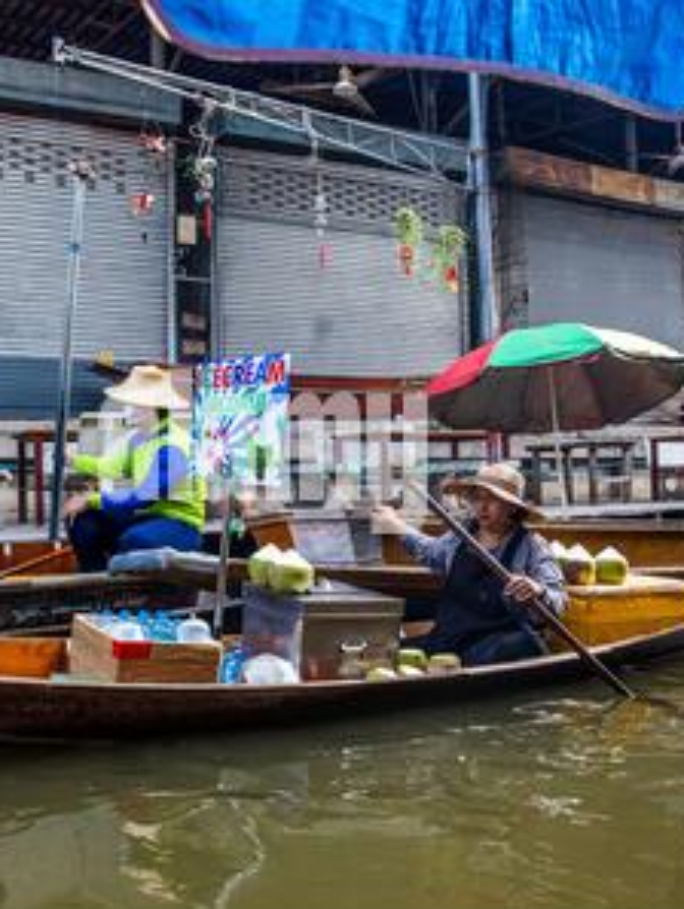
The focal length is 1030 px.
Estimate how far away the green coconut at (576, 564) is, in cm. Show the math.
Edge pixels: (578, 543), (578, 585)
Physical span ~ 26.1 cm
Apparent span = 585 - 543 = 42 px
Depth = focal length * physical span / apparent span = 1030 * 26.1 / 42 = 640.1 cm
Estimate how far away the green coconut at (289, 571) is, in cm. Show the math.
Edge pixels: (269, 574), (315, 573)
Physical span ~ 22.4 cm
Apparent span = sqrt((315 - 269)**2 + (574 - 573)**2) = 46 px
Depth = focal length * physical span / apparent span = 1030 * 22.4 / 46 = 501.6 cm
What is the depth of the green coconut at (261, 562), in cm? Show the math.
Edge pixels: (270, 543), (254, 585)
Physical span ~ 22.8 cm
Apparent span = sqrt((270 - 254)**2 + (585 - 543)**2) = 45 px
Depth = focal length * physical span / apparent span = 1030 * 22.8 / 45 = 521.9 cm
